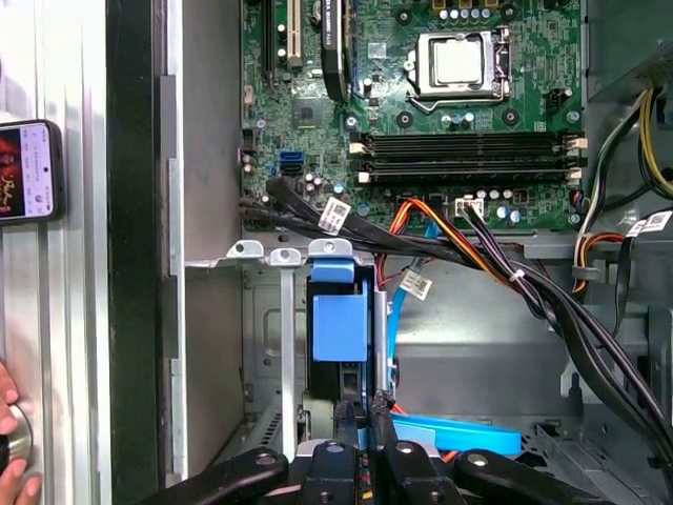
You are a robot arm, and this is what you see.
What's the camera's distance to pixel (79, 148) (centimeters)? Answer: Roughly 33.5 cm.
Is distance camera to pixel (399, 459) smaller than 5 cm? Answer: No.
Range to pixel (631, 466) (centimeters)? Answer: Roughly 24.6 cm.
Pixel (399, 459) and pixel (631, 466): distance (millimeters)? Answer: Roughly 226 mm.
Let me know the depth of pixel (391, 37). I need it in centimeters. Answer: Roughly 30.0 cm.
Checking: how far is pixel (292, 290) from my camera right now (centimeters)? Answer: Roughly 16.8 cm.
